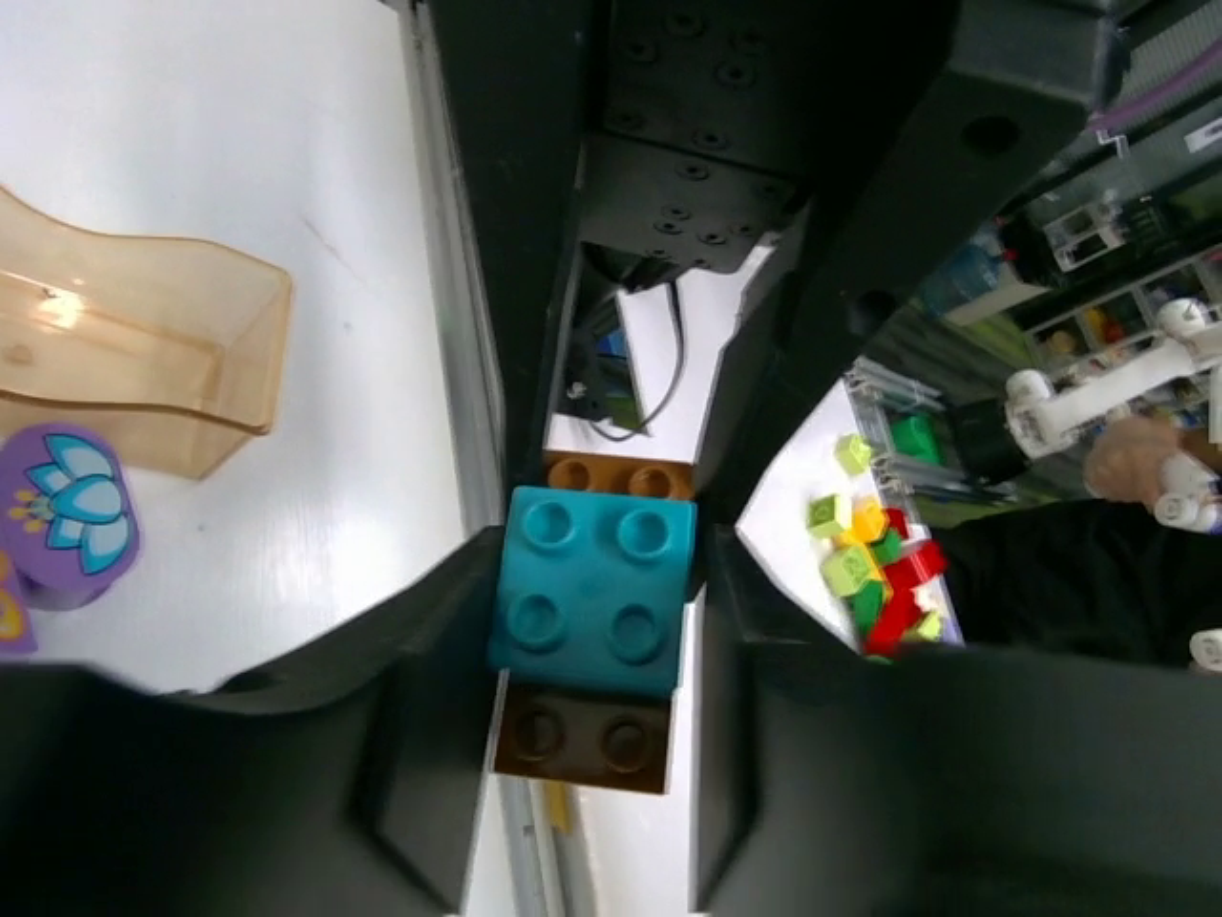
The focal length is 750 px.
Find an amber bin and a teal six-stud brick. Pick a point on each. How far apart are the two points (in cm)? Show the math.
Amber bin: at (138, 339), depth ≈ 32.9 cm
Teal six-stud brick: at (592, 587), depth ≈ 12.5 cm
Gap across the image ≈ 22.0 cm
Depth gap = 32.9 - 12.5 = 20.4 cm
Total distance = √(gap across the image² + depth gap²) = √(22.0² + 20.4²) = 30.0 cm
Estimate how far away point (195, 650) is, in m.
0.301
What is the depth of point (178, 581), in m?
0.305
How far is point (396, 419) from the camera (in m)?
0.412
